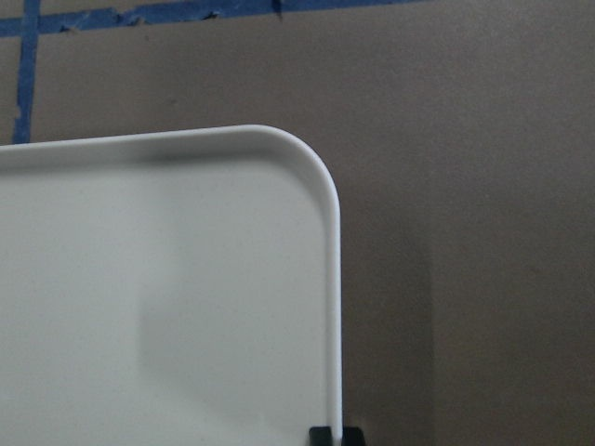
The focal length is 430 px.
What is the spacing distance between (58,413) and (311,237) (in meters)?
0.129

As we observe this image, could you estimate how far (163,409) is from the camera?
17.0cm

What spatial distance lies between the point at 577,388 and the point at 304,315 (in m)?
0.102

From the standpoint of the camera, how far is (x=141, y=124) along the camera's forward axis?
0.200 m

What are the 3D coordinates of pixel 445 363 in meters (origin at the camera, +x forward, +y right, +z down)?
(0.163, 0.056, 0.054)

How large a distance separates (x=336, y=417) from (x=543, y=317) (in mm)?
85

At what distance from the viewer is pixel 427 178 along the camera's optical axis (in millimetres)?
170

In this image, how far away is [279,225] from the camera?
6.75 inches

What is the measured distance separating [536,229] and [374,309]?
0.223 feet

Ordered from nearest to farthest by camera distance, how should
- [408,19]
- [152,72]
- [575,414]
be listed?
[575,414]
[408,19]
[152,72]

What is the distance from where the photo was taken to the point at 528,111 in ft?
0.541

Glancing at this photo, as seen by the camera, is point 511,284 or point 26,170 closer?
point 511,284

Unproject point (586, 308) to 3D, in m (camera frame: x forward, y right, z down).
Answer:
(0.155, 0.105, 0.031)

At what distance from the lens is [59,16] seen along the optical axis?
21.5 cm

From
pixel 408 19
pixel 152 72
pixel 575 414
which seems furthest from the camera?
pixel 152 72

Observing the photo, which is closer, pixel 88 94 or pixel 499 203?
pixel 499 203

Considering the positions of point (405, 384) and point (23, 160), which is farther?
point (23, 160)

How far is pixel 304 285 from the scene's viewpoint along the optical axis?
0.547 ft

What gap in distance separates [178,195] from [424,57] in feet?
0.383

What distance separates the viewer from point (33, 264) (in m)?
0.190

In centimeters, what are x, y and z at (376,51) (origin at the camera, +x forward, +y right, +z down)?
(17.9, 3.3, -7.1)

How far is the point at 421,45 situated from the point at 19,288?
20.2cm

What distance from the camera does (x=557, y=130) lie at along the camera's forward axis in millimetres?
162
